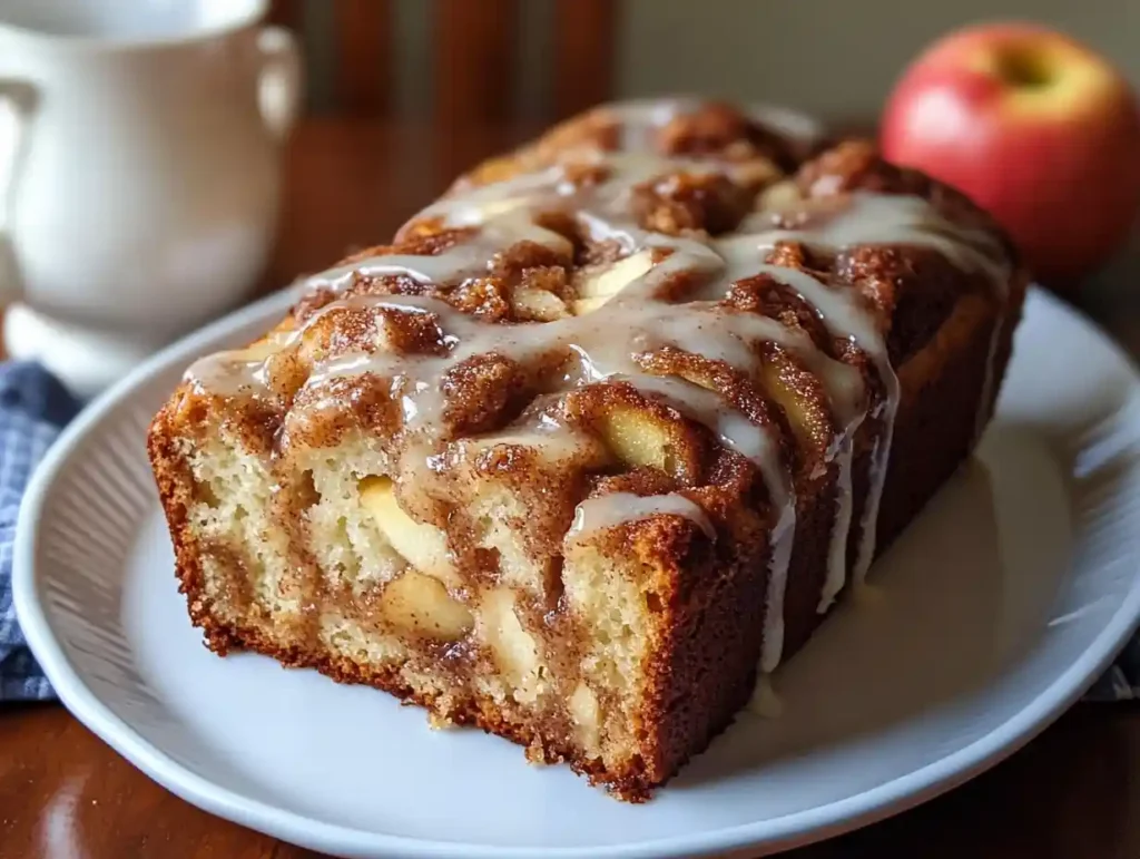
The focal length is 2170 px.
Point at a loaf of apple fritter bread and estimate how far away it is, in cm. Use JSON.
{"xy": [595, 428], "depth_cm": 48.4}
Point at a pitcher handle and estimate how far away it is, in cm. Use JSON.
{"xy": [279, 79], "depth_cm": 68.5}
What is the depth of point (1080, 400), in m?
0.640
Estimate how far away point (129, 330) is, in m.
0.660
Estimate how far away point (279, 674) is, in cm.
52.4
